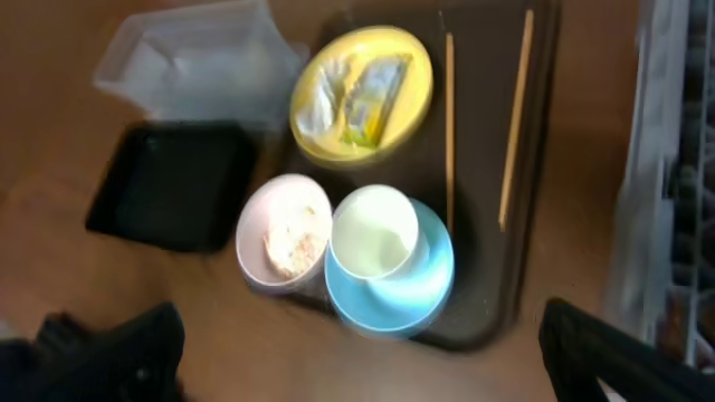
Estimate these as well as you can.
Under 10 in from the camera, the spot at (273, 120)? no
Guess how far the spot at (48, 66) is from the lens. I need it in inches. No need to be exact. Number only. 36
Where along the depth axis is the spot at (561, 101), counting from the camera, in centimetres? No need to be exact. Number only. 35
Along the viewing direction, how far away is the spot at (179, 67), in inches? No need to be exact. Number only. 26
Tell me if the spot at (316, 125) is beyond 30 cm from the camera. yes
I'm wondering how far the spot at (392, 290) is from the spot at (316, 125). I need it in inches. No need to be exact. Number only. 9
